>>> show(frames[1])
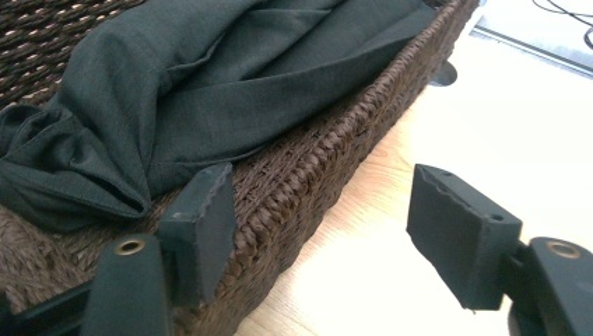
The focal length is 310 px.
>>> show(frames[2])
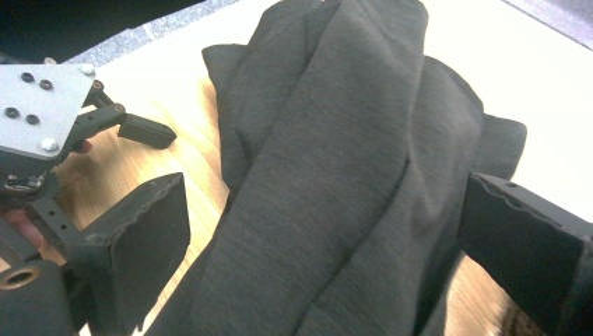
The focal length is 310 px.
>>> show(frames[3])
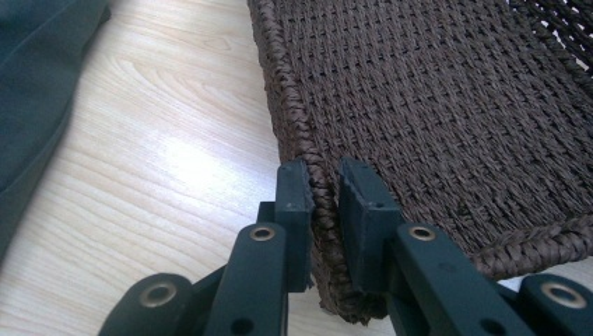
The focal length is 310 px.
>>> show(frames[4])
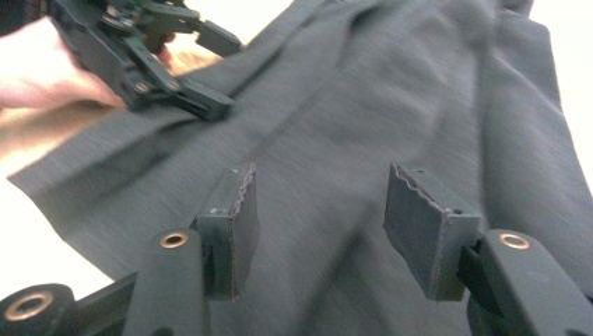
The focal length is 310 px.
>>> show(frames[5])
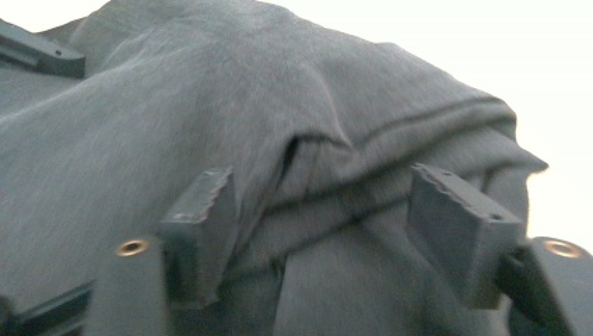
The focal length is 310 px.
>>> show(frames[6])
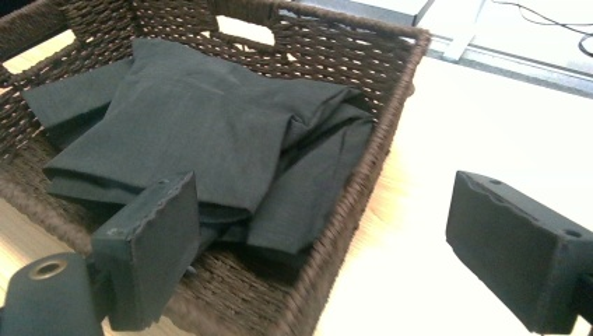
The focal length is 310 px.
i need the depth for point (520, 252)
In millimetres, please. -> 68
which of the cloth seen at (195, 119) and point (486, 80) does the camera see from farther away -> point (486, 80)
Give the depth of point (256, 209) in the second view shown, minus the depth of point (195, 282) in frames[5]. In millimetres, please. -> 76
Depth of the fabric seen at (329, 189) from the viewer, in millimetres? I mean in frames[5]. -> 112
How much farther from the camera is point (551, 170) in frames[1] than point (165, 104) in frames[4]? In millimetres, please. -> 35
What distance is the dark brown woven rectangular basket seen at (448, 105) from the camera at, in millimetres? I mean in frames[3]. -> 224
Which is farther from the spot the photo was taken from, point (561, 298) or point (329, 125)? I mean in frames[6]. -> point (329, 125)
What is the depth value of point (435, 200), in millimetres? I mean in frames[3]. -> 187
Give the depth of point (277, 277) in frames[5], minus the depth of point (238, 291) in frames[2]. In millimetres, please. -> -34
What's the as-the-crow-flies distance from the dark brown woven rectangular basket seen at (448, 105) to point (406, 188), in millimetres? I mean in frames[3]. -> 80
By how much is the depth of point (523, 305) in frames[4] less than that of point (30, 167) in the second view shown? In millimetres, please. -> 96
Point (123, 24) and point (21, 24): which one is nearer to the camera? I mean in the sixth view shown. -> point (21, 24)
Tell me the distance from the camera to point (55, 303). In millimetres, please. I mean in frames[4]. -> 53
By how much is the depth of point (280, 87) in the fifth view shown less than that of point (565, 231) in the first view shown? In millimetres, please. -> 93
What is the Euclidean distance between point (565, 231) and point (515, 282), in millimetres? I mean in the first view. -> 227
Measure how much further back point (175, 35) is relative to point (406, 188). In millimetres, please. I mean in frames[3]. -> 126
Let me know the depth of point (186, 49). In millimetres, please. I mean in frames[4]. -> 312
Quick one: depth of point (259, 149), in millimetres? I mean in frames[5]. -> 119
